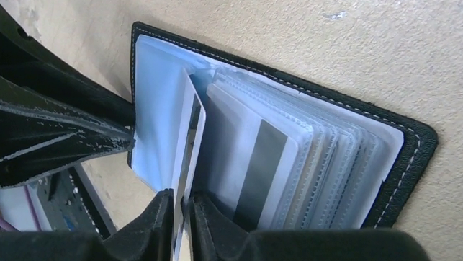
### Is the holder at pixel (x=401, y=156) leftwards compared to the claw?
No.

